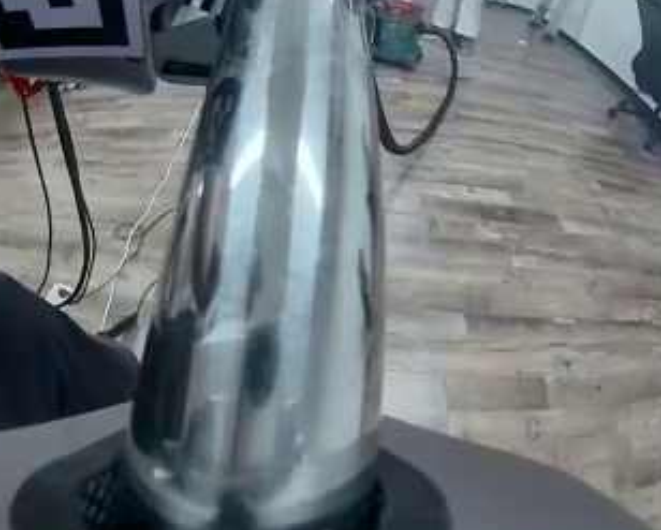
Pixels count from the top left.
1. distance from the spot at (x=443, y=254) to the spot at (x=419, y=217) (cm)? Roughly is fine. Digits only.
18
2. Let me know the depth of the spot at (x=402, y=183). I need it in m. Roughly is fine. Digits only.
1.38
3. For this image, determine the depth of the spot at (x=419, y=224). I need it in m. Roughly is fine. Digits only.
1.26
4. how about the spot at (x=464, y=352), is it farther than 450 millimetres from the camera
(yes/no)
Yes
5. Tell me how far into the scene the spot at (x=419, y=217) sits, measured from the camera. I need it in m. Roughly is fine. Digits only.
1.28
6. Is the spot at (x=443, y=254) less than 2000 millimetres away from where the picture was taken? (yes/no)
Yes
